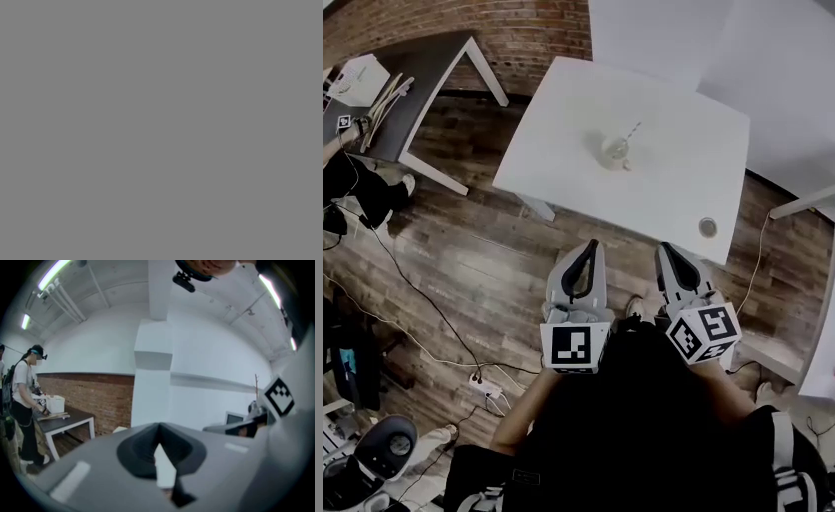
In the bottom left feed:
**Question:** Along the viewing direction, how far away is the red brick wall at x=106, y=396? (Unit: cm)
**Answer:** 97.1 cm

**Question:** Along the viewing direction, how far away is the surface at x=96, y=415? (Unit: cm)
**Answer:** 92.0 cm

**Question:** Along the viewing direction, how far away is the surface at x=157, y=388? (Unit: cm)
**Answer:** 82.4 cm

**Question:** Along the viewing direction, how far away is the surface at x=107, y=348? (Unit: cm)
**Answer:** 91.1 cm

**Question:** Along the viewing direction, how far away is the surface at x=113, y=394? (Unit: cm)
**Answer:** 97.9 cm

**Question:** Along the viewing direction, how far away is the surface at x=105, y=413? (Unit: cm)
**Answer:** 93.6 cm

